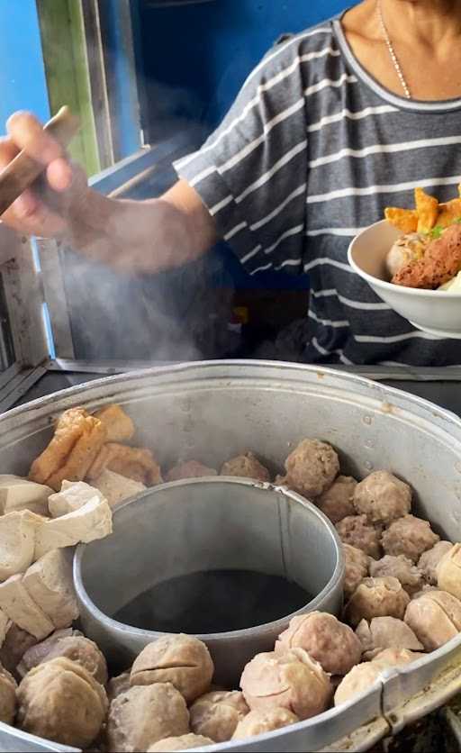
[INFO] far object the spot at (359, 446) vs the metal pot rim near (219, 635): the spot at (359, 446)
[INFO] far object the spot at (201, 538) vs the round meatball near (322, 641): the spot at (201, 538)
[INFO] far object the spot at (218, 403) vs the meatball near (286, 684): the spot at (218, 403)
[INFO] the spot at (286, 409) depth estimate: 91.8 cm
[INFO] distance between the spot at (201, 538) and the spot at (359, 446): 14.7 cm
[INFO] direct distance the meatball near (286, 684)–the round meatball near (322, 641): 4.1 cm
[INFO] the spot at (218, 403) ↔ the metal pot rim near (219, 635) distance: 27.2 cm
